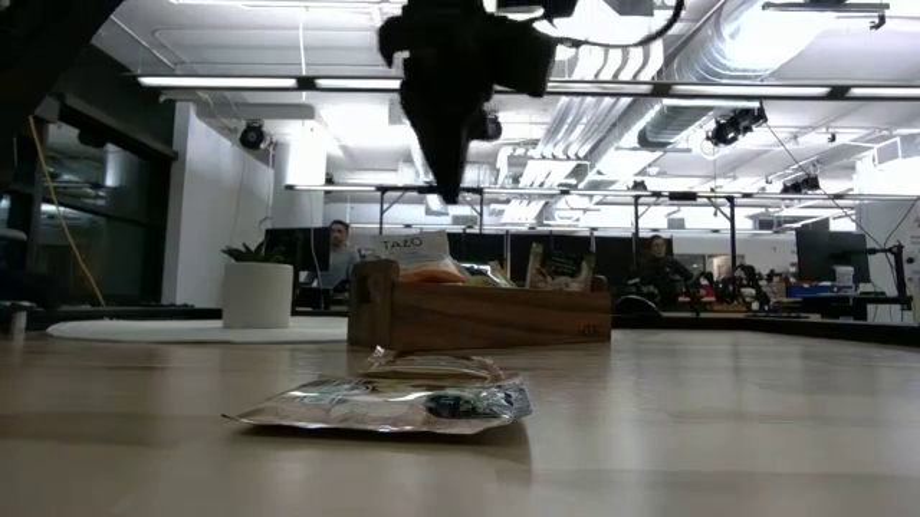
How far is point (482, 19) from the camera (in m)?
0.342
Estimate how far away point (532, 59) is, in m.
0.331
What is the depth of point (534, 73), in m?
0.346
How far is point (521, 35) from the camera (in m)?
0.334
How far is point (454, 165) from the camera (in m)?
0.345
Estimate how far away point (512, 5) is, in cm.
37.4
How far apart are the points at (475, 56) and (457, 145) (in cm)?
6.8
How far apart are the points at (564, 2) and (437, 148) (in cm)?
16.0
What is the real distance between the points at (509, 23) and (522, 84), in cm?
4.7
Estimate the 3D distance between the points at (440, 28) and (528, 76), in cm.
10.6
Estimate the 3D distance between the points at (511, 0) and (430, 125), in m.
0.123
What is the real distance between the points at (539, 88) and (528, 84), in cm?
1.2
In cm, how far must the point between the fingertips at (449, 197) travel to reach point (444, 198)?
0.4
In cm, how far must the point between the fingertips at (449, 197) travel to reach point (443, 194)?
0.6
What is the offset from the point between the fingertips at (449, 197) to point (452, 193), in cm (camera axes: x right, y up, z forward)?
0.2, 0.3, -0.5
